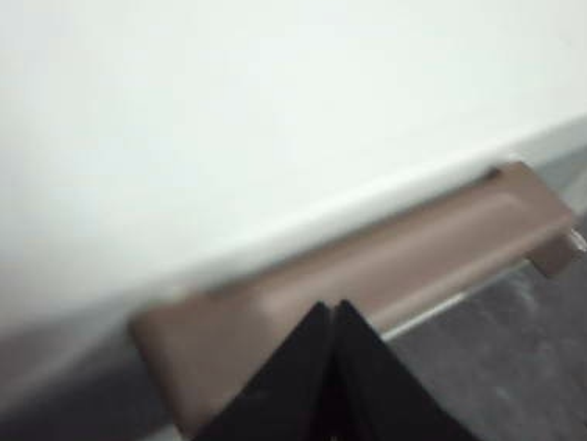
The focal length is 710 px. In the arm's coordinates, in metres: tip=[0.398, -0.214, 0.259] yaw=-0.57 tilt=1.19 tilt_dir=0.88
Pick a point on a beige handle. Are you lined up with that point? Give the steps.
Beige handle: at (203, 343)
Where the gripper would land, going straight down: (305, 383)
Error right in the image ~ -0.019 m
Error up in the image ~ 0.014 m
Image right, in the arm's axes = (cos(yaw), sin(yaw)) = (cos(-0.57), sin(-0.57)) = (0.842, -0.540)
Image up, in the arm's axes = (-sin(yaw), cos(yaw)) = (0.540, 0.842)
Move = error right * image right + error up * image up = -0.019 * (0.842, -0.540) + 0.014 * (0.540, 0.842) = (-0.008, 0.022) m
New position = tip + move = (0.398, -0.214) + (-0.008, 0.022) = (0.390, -0.192) m
Length of the move = sqrt((-0.008)**2 + 0.022**2) = 0.023 m
Lined up (within 0.02 m)? 0.023 >= 0.02, so no
